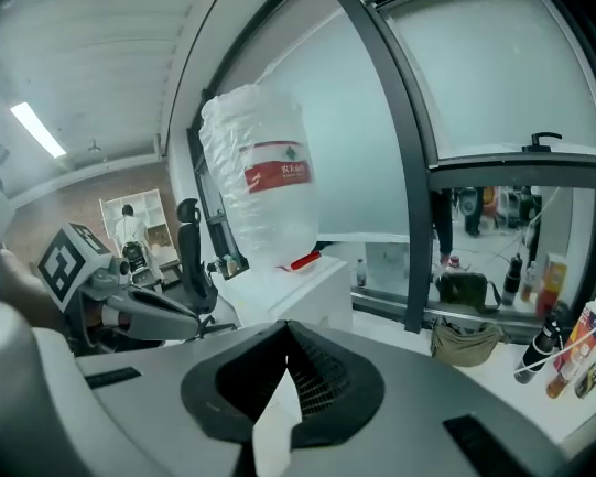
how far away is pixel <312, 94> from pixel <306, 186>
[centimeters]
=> Just about 75.4 cm.
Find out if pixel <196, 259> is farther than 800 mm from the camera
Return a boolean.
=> True
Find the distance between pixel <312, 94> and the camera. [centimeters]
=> Around 73.9 cm.
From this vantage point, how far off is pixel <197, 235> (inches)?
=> The camera is 43.4 in from pixel <197, 235>.
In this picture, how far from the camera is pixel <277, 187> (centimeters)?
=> Roughly 34.5 cm from the viewpoint.
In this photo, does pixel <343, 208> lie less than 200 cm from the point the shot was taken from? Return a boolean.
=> True
